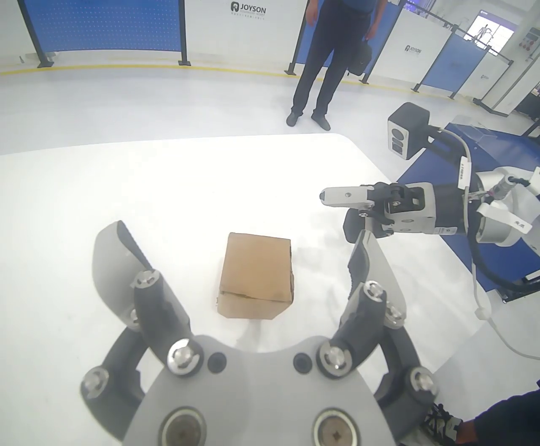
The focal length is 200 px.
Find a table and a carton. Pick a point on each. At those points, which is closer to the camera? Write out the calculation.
Table: at (169, 190), depth ≈ 38.3 cm
Carton: at (255, 274), depth ≈ 23.0 cm
Comparison: 23.0 < 38.3
Answer: carton
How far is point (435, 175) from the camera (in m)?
0.554
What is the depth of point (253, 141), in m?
0.528
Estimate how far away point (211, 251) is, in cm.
32.7
